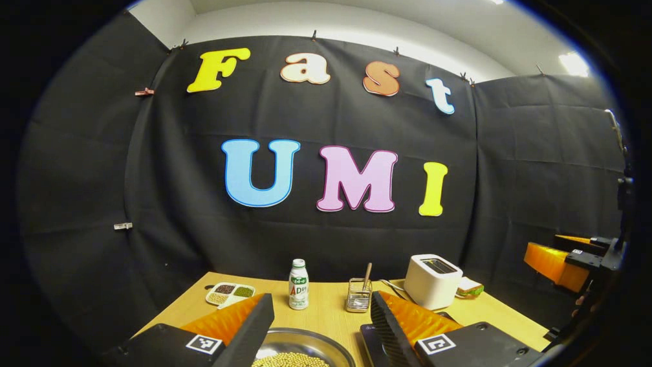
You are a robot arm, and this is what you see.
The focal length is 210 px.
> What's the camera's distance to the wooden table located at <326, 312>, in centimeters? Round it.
54 cm
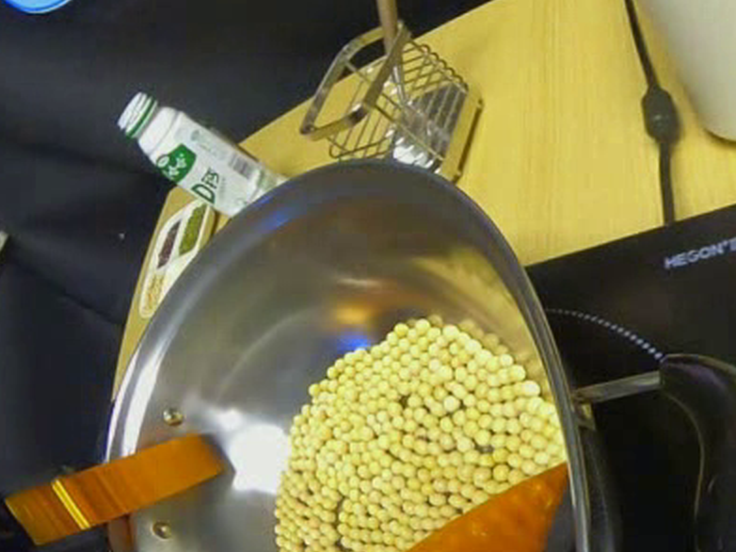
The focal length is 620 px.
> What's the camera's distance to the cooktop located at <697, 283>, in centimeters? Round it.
21 cm
